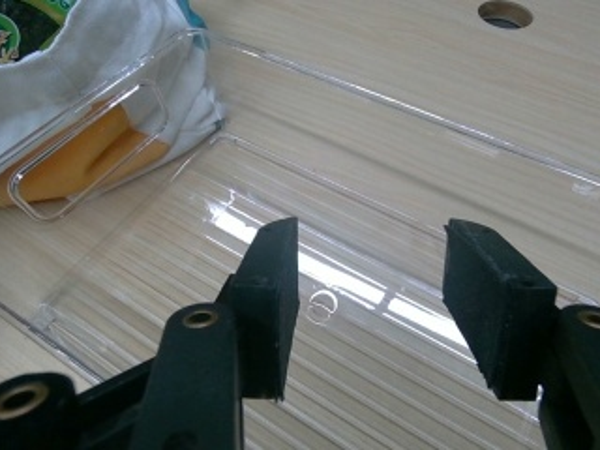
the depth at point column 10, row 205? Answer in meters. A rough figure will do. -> approximately 0.26 m
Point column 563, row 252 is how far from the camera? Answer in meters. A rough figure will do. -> approximately 0.22 m
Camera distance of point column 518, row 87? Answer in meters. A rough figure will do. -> approximately 0.30 m
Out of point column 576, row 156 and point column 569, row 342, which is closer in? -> point column 569, row 342
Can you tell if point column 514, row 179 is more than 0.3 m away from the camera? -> no
